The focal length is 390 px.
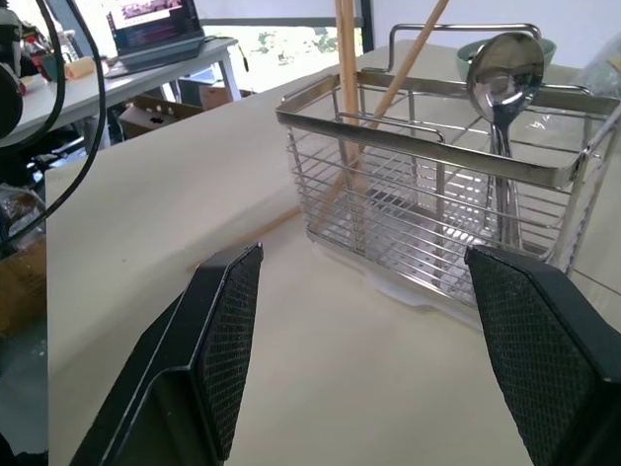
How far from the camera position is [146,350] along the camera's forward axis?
0.061 metres

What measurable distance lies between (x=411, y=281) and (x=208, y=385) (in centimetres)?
25.5

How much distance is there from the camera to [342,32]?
0.994 feet

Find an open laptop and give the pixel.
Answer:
(153, 23)

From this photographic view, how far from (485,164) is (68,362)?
34.7 cm

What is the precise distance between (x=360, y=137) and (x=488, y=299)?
6.97 inches

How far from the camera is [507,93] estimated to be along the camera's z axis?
22.2 cm

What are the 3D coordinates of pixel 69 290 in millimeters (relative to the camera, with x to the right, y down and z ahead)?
(-246, 59, 392)

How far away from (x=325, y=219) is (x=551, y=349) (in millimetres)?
304

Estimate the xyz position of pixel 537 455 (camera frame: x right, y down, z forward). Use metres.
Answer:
(0.040, 0.039, 0.069)

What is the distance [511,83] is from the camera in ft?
0.718

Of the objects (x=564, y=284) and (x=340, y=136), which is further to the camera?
(x=340, y=136)

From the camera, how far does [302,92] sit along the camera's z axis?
30.5 cm

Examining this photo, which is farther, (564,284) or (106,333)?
(106,333)

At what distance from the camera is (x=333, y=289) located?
1.084ft

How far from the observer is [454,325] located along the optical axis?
28.1cm

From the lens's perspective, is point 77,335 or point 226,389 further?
point 77,335

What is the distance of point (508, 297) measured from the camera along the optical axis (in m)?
0.080
